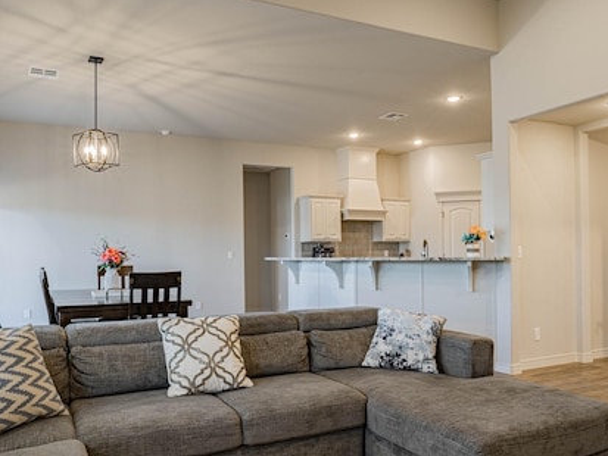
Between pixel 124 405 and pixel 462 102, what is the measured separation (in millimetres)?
5175

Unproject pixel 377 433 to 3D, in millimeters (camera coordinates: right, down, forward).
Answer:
(344, 971, 2384)

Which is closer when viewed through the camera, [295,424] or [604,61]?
[295,424]

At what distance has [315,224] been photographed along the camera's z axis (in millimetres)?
8033

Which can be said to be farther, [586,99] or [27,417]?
[586,99]

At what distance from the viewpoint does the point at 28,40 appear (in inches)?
156

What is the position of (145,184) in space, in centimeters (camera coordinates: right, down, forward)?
(-225, -61, 707)

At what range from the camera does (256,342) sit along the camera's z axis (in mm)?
2874

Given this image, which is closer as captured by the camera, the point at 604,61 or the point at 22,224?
the point at 604,61

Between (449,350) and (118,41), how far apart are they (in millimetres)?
3400

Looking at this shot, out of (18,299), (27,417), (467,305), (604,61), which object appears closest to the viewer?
(27,417)

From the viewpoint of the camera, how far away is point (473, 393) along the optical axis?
8.00ft

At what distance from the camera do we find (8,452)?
1739 millimetres

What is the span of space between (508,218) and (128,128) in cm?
489

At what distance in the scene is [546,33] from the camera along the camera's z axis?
4.39m

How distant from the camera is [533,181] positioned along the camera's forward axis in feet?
16.3

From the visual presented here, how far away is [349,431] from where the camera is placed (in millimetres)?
2482

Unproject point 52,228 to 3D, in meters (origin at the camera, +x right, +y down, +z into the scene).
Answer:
(-3.31, 0.01, 6.48)

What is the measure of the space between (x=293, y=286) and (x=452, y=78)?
3.38 m

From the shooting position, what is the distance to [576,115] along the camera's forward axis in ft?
16.2

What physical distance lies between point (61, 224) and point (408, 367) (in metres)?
5.31

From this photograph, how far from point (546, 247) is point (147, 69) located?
4.12 m

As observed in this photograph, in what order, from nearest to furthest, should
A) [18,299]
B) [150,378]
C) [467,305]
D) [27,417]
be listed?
[27,417], [150,378], [467,305], [18,299]
